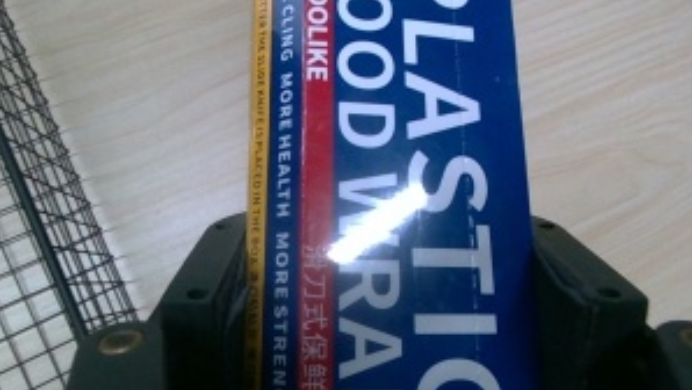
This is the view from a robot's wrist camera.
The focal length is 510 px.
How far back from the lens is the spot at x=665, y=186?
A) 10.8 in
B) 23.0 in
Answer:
A) 10.8 in
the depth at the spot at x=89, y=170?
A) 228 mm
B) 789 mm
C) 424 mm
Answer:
A) 228 mm
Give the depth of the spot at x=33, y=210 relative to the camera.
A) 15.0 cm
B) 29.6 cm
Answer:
A) 15.0 cm
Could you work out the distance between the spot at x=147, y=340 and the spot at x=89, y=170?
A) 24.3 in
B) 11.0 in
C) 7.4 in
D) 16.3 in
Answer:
C) 7.4 in
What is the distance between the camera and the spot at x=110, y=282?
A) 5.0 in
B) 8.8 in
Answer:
B) 8.8 in
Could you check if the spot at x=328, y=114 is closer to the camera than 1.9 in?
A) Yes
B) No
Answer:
B) No
